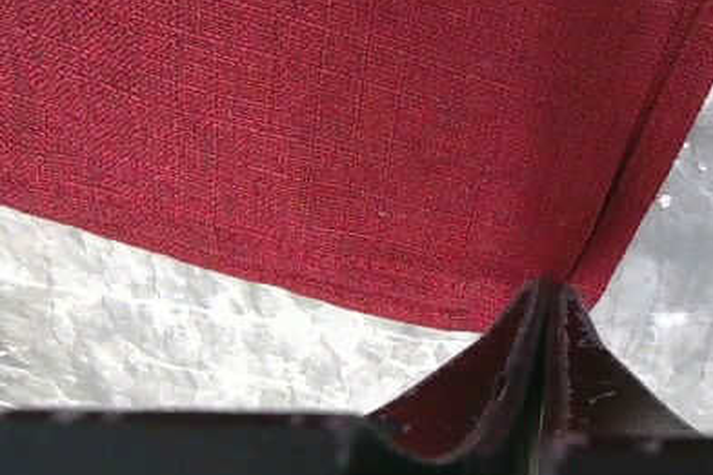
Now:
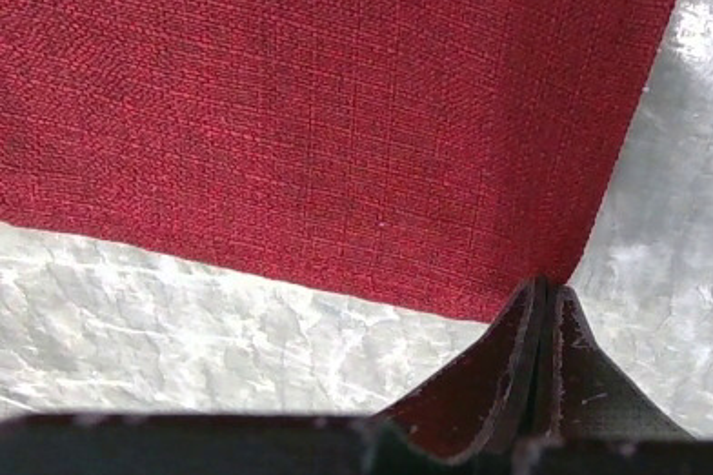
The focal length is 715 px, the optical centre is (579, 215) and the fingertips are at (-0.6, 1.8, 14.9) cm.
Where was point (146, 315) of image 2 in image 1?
[191, 352]
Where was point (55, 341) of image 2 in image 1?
[95, 372]
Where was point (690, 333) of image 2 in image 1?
out of view
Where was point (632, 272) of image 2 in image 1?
[671, 337]
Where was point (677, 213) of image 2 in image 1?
out of view
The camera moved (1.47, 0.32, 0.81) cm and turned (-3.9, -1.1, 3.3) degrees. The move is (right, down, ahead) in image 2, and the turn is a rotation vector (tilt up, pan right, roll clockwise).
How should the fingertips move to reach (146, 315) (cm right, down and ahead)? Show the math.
In image 1: (191, 352)
Lens distortion: small
Without the rotation = (191, 352) rotated by (3.9, 1.1, -3.3) degrees = (220, 322)
Disparity in x = 220 − 146 = 74 px
Pixels from centre = 220 − 579 = -359 px
Depth = (focal length × move right − pixels from centre × move ahead) ÷ disparity = (715 × 1.47 − (-359) × 0.81) ÷ 74 = (1051.05 − (-290.79)) ÷ 74 = 1341.84 ÷ 74 = 18.1 cm
Right of the camera ≈ -11.1 cm
Down from the camera ≈ 2.6 cm
Offset = (right, down, depth) − fingertips = (-11.1, 2.6, 18.1) − (-0.6, 1.8, 14.9) = (-10.5, 0.8, 3.2) cm
Is that point where the fingertips would close? no
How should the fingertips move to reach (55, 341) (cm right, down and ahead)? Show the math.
In image 1: (95, 372)
Lens distortion: small
Without the rotation = (95, 372) rotated by (3.9, 1.1, -3.3) degrees = (129, 346)
Disparity in x = 129 − 55 = 74 px
Pixels from centre = 129 − 579 = -450 px
Depth = (focal length × move right − pixels from centre × move ahead) ÷ disparity = (715 × 1.47 − (-450) × 0.81) ÷ 74 = (1051.05 − (-364.5)) ÷ 74 = 1415.55 ÷ 74 = 19.1 cm
Right of the camera ≈ -14.2 cm
Down from the camera ≈ 3.4 cm
Offset = (right, down, depth) − fingertips = (-14.2, 3.4, 19.1) − (-0.6, 1.8, 14.9) = (-13.6, 1.6, 4.2) cm
Is that point where the fingertips would close? no
